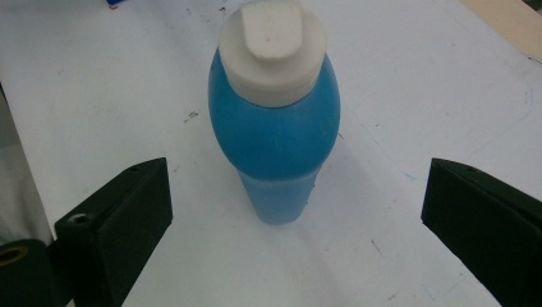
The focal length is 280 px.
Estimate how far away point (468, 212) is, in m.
0.08
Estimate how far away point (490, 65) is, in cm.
29.8
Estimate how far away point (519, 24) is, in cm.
33.7
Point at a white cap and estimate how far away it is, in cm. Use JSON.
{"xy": [271, 46], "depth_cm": 7.0}
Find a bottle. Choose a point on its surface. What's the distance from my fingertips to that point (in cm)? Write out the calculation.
Where the fingertips would meet: at (292, 169), depth ≈ 11.2 cm
Bottle: at (275, 108), depth ≈ 9.1 cm
Forward = object depth - fingertip depth = 9.1 - 11.2 = -2.1 cm
Right of the fingertips ≈ -0.7 cm
Down from the fingertips ≈ -2.1 cm
Straight-line distance = √(forward² + right² + down²) = √((-2.1)² + (-0.7)² + (-2.1)²) = 3.1 cm
